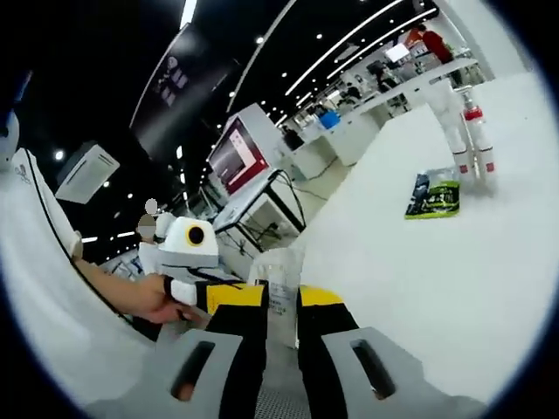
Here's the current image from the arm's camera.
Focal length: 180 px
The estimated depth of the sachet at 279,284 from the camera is 0.12 m.
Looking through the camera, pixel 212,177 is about 4.49 m away.
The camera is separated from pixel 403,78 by 2.86 m.
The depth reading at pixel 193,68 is 0.46 m.
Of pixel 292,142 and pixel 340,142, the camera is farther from pixel 292,142.
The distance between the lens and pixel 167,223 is 0.21 m.
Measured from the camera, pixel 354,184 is 0.59 m away.
